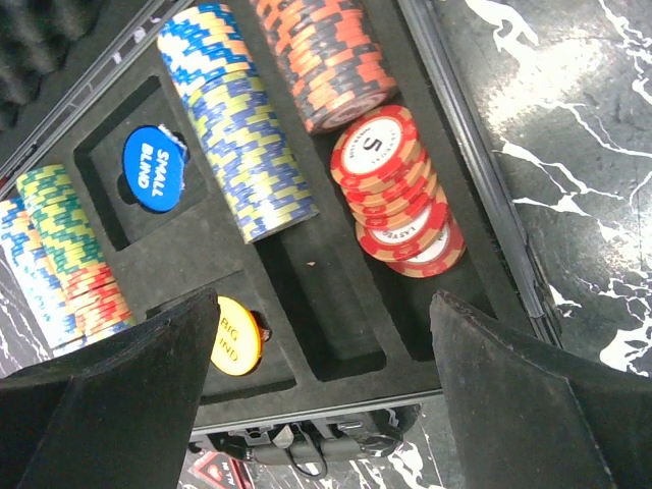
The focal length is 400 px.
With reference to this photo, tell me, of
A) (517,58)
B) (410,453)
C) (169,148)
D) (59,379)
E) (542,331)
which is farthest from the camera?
(410,453)

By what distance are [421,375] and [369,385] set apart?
0.026 meters

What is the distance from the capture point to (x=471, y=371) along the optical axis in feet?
0.350

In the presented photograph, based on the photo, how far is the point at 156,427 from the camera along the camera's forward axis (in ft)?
0.315

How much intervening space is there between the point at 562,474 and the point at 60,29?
10.24 inches

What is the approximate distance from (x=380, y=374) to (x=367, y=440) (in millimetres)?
62

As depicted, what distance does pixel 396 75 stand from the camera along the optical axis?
0.146 m

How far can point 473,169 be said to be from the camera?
0.463 feet

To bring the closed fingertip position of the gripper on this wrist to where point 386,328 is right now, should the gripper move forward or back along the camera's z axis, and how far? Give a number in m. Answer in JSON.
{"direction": "forward", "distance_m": 0.023}

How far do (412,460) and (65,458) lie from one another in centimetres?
22.9

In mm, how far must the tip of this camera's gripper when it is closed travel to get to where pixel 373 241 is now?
33

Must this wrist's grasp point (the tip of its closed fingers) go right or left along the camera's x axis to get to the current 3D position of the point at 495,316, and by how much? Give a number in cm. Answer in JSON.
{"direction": "right", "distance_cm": 6.6}

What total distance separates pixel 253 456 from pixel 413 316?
0.570 feet

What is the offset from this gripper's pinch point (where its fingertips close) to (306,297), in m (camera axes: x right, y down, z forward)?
(-0.009, 0.006, 0.062)

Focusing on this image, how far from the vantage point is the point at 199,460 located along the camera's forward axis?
1.110 feet

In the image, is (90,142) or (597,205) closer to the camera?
(597,205)

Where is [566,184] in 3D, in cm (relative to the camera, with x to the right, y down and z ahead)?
(10.6, -2.8, 17.4)

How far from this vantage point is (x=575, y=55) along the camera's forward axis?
0.161 m

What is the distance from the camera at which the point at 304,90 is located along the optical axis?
0.479 ft

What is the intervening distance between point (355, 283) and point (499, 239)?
61 mm

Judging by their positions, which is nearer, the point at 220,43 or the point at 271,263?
the point at 220,43

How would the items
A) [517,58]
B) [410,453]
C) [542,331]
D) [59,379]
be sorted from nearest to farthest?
1. [59,379]
2. [542,331]
3. [517,58]
4. [410,453]

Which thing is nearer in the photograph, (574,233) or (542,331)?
(542,331)

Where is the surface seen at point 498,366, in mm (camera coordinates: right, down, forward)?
(39, 27, 90)

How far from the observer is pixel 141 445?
0.290 feet

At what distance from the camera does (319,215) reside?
197mm

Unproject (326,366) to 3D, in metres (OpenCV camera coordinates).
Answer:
(0.000, 0.060, 0.203)
